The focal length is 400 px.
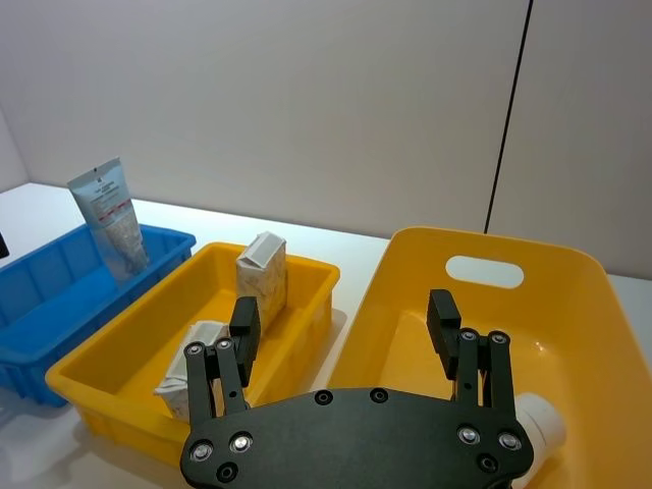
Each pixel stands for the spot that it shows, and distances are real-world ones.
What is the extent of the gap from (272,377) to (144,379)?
164 millimetres

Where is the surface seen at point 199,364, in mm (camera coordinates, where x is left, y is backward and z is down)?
(48, -149, 45)

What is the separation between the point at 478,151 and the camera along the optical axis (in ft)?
1.824

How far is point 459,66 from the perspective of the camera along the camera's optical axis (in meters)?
0.508

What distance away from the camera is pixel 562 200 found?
554mm

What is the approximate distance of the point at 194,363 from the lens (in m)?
0.149

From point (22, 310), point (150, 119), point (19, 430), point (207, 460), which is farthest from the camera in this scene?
point (150, 119)

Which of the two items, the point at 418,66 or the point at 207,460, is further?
the point at 418,66

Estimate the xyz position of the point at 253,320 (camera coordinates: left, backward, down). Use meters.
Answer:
(0.032, -0.170, 0.032)

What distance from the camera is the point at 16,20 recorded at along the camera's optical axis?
673 millimetres

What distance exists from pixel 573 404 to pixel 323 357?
24.4cm

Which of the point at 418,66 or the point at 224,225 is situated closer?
the point at 418,66

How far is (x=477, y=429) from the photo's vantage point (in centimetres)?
10.9

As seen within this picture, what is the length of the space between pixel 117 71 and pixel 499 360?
74.3 centimetres

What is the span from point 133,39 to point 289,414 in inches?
27.43

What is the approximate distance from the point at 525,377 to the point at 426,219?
29.3cm

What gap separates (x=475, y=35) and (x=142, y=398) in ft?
1.812

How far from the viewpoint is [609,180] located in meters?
0.521

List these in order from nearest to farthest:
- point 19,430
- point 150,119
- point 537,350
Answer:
point 19,430, point 537,350, point 150,119

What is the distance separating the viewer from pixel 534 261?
1.382ft

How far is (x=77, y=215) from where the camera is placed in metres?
0.736

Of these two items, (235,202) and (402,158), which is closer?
(402,158)

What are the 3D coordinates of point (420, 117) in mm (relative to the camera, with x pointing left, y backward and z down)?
(-129, -557, -177)
